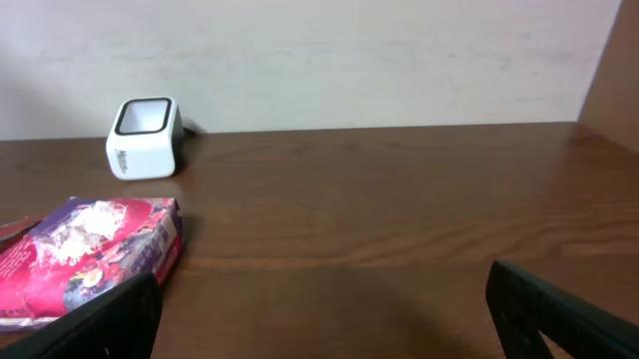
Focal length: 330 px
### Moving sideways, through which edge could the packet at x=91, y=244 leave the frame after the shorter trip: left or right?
Left.

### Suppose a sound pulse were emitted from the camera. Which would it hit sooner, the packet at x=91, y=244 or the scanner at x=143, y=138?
The packet.

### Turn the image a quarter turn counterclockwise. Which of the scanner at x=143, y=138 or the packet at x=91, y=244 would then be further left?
The scanner.

